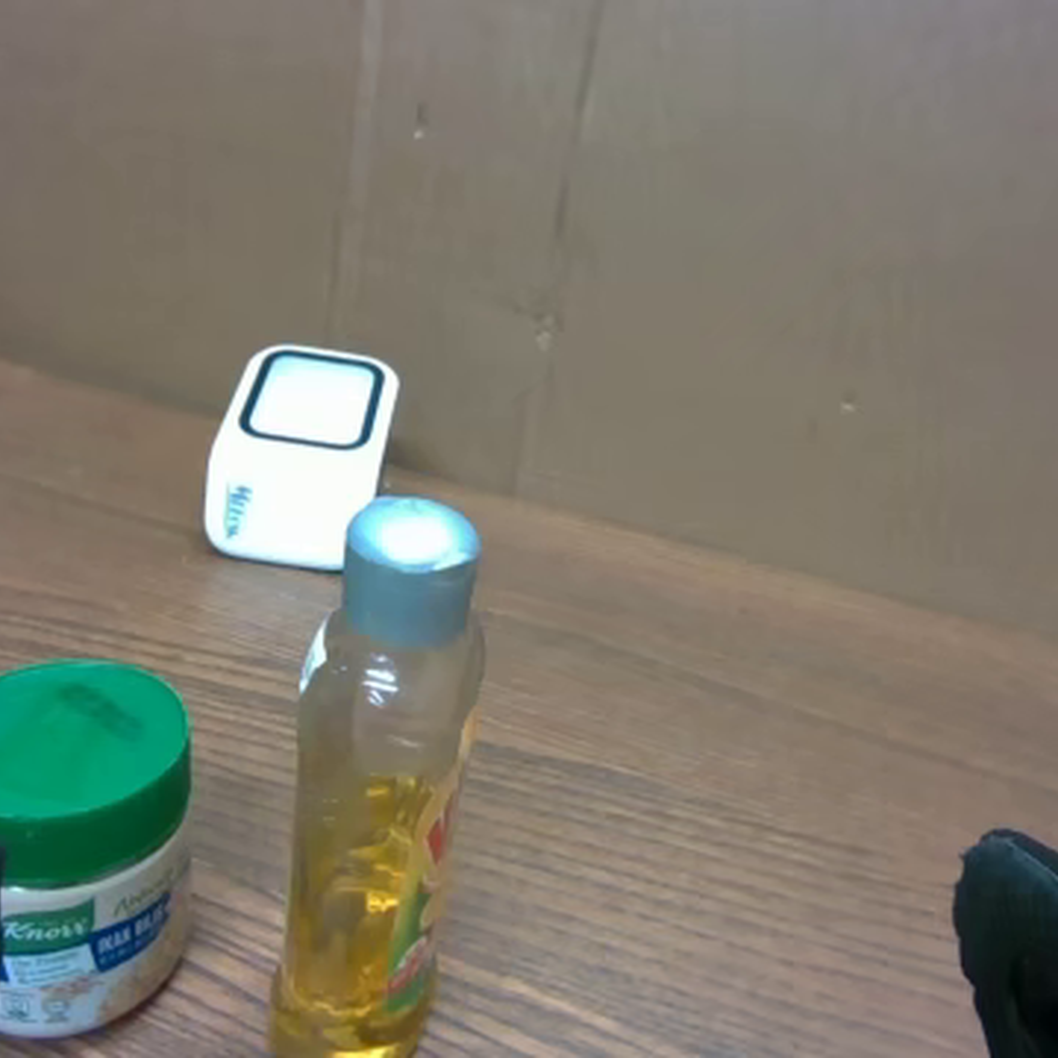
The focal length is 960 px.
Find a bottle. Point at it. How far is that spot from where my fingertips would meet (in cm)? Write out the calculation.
Where the fingertips would meet: at (500, 874), depth ≈ 9.5 cm
Bottle: at (398, 656), depth ≈ 21.7 cm
Ahead = object depth - fingertip depth = 21.7 - 9.5 = 12.2 cm
Right of the fingertips ≈ -2.3 cm
Down from the fingertips ≈ -0.5 cm
Total distance = √(ahead² + right² + down²) = √(12.2² + (-2.3)² + (-0.5)²) = 12.4 cm
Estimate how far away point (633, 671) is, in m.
0.480
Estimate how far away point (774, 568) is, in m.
0.618
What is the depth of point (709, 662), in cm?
50.0
